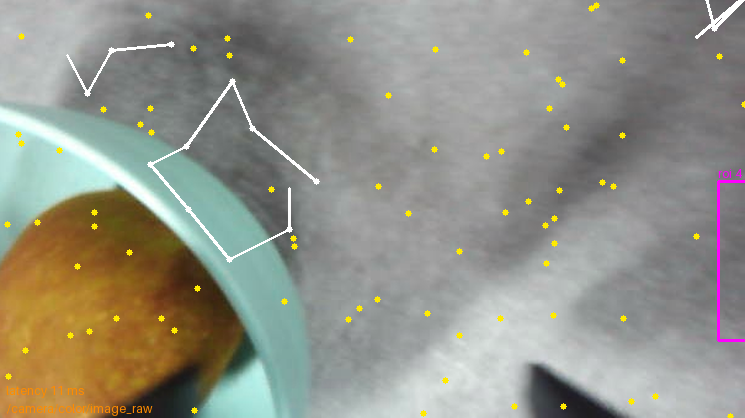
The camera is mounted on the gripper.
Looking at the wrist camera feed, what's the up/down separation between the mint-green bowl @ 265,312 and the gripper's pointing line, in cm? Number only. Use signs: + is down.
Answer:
-2.7
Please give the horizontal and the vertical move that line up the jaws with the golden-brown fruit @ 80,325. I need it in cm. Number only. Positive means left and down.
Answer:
(5.4, -2.0)
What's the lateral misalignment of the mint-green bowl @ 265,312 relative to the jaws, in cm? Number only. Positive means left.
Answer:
1.8
